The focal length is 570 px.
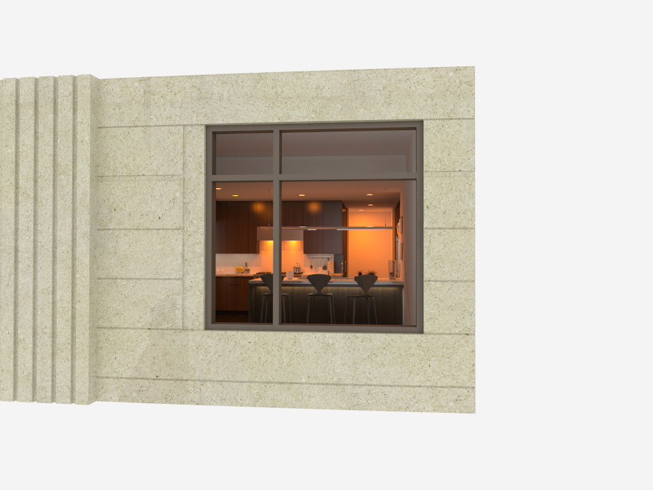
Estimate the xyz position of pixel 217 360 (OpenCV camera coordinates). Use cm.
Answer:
(-115, 122, 598)

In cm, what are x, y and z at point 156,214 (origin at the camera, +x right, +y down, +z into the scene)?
(-183, -33, 609)

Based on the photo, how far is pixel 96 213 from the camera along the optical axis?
20.2ft

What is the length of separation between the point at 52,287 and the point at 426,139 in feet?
14.0

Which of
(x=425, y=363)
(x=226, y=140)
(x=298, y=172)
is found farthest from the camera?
(x=298, y=172)

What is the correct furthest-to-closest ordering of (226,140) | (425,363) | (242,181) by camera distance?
(226,140)
(242,181)
(425,363)

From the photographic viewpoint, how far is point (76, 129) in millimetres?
6099

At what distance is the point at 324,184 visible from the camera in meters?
9.76

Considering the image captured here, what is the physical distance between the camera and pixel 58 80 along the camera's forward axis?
610 cm

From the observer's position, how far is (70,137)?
607cm

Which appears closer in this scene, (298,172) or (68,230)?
(68,230)

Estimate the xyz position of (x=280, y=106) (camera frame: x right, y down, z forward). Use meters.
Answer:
(-0.48, -1.45, 5.94)

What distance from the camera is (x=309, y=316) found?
33.4 ft

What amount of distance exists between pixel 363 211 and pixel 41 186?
1116 centimetres

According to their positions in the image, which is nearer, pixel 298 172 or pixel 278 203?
pixel 278 203

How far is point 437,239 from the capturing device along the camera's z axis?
5.76 meters

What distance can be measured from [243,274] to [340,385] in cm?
731

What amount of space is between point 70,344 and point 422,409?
149 inches

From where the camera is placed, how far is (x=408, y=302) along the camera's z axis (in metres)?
8.40

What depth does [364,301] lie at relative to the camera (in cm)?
1009

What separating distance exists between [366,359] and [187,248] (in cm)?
223

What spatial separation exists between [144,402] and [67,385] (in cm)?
83

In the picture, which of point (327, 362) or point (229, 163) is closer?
point (327, 362)
